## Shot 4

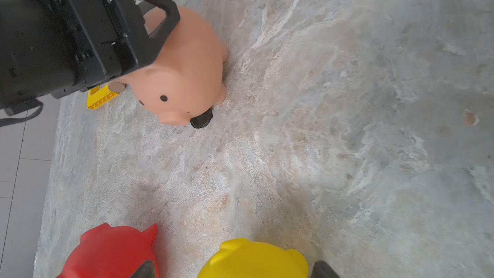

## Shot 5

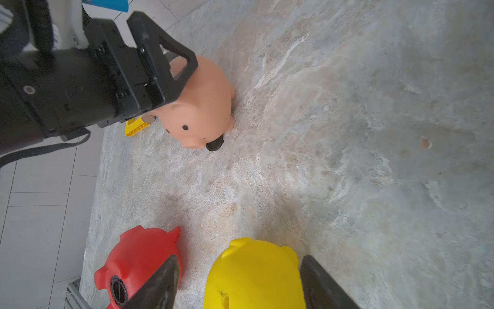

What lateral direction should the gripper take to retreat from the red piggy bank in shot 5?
right
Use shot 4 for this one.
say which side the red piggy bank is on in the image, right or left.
left
